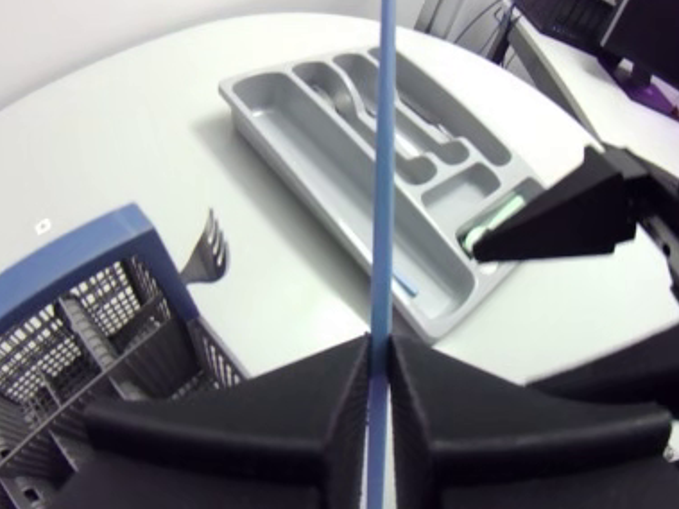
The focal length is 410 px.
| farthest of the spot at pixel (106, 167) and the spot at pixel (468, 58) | spot at pixel (468, 58) |
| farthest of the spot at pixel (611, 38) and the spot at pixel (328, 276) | spot at pixel (611, 38) |
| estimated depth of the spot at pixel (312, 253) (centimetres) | 39 |
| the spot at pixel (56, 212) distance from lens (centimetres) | 35 |
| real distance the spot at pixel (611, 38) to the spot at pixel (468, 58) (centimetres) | 46 |
